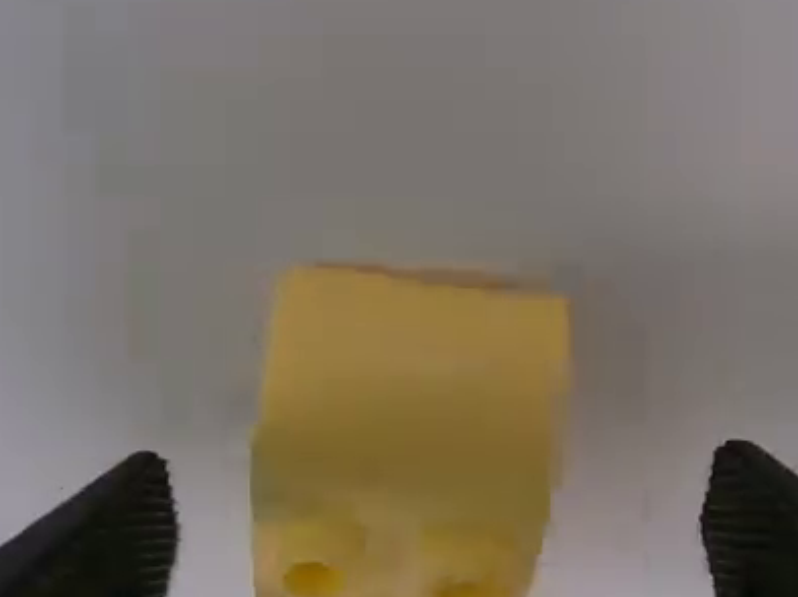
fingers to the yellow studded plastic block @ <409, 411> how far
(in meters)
0.019 meters
